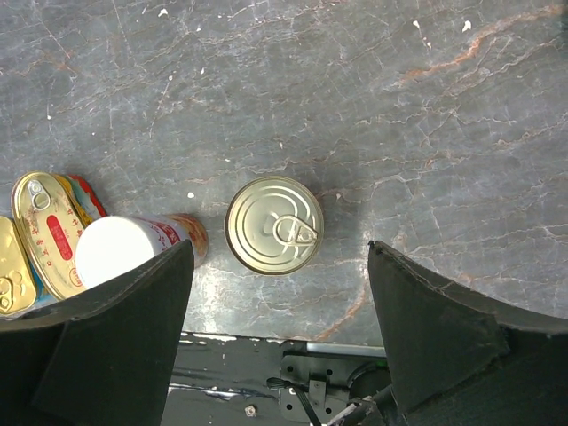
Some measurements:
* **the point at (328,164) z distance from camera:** 36 centimeters.
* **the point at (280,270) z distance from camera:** 26 centimeters.
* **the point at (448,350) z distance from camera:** 8 centimeters.
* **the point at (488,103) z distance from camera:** 33 centimeters.
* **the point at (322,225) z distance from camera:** 26 centimeters.
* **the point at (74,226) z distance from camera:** 35 centimeters.
